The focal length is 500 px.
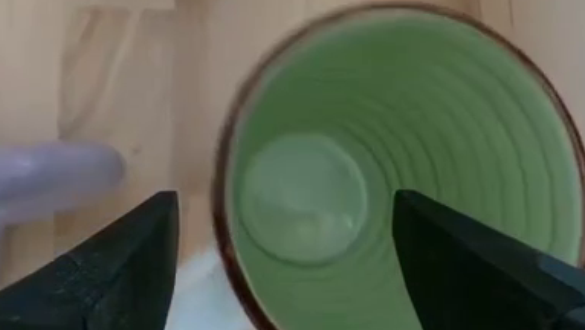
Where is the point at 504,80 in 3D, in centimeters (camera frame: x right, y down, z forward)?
(5.1, -2.1, 12.3)

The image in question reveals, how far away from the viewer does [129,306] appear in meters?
0.071

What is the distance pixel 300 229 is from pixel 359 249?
0.98 inches

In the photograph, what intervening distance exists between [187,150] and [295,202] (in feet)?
0.161

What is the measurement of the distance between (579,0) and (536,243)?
181 mm

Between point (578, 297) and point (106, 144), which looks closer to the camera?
point (578, 297)

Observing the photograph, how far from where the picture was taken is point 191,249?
199 mm

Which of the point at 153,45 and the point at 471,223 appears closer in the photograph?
the point at 471,223

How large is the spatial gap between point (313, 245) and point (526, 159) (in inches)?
3.91

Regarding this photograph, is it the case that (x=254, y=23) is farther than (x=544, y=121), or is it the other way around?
(x=254, y=23)

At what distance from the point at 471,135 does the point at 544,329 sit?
0.262 feet

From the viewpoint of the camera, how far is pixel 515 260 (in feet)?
0.252

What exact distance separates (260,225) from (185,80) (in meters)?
0.067

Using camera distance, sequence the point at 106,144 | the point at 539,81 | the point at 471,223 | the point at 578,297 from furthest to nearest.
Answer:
the point at 106,144
the point at 539,81
the point at 471,223
the point at 578,297

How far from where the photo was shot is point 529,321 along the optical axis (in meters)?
0.069

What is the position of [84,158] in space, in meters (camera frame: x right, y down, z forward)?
(-0.053, -0.002, 0.123)

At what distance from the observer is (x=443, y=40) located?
11.9 cm

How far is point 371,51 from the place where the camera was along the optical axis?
12.6 cm

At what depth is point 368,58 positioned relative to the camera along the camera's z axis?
131mm

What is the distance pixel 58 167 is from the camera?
11.4cm

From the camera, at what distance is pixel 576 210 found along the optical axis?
118mm

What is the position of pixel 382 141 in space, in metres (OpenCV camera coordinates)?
(0.032, -0.009, 0.185)

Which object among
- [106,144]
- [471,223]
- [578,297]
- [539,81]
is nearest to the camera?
[578,297]
